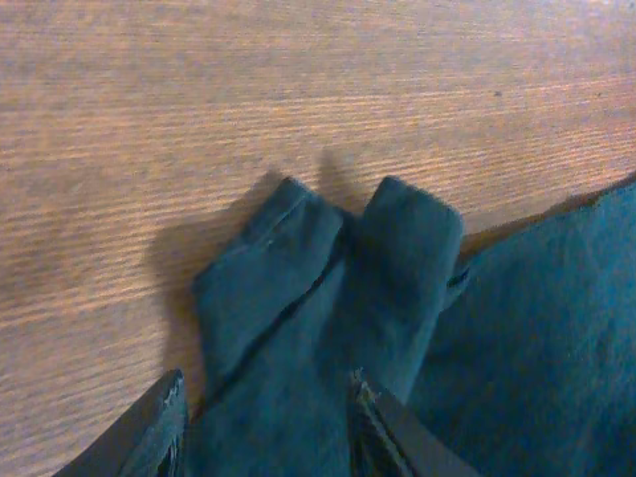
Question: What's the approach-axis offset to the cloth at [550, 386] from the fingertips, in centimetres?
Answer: Something like 8.2 centimetres.

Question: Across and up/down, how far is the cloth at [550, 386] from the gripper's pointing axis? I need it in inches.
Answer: It's 5.3 inches to the right and 3.2 inches down in the gripper's frame.

